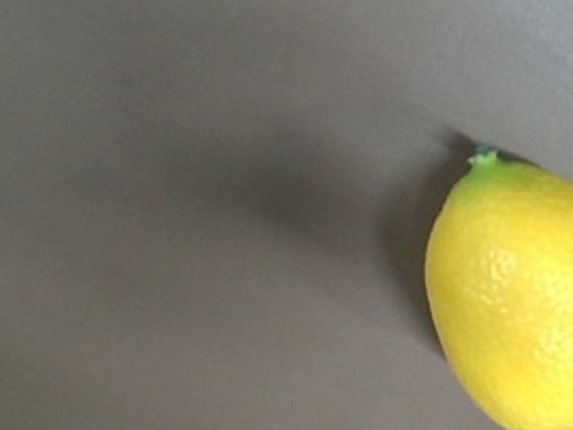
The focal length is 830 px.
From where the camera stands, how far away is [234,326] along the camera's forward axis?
298 mm

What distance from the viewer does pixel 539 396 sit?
0.743 feet

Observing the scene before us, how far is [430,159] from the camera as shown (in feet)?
0.880

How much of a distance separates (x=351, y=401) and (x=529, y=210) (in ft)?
0.340

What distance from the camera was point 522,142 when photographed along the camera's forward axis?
261 mm

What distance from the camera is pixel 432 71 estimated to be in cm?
26.0

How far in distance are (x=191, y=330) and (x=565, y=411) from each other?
13.4 centimetres

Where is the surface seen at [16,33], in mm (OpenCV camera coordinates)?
(-88, -60, 284)

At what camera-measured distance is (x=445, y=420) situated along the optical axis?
0.292 meters

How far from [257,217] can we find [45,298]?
0.083 metres

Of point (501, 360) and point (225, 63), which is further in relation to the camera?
point (225, 63)

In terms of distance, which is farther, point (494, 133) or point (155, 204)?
point (155, 204)

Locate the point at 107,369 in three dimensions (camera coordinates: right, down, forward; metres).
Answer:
(-0.062, 0.054, 0.311)

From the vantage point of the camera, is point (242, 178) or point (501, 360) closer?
point (501, 360)

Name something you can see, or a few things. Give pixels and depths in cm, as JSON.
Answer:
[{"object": "lemon", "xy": [541, 302], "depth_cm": 22.2}]

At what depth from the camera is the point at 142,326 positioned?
0.304m

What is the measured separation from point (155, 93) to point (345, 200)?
0.237 ft

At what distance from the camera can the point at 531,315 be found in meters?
0.222
